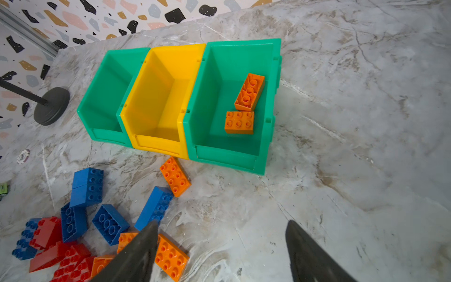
farther from the fingertips — the orange lego at column 171, row 259 or the orange brick at column 252, row 87?
Answer: orange brick
In the picture, would the yellow container at column 154, row 109 be moved right or left to get to the orange brick at column 252, row 87?
Answer: right
Hey, the gripper's getting a bit close to the blue brick at column 110, row 223 — which way should it scoot sideways to back off?
Answer: right
In this photo, which way must the yellow container at column 154, row 109 travel vertically to reach the orange lego at column 171, row 259: up or down?
Answer: down
As seen in the frame, should the blue brick at column 110, row 223 be carried up or down to reach the orange brick at column 252, row 87?
Answer: up
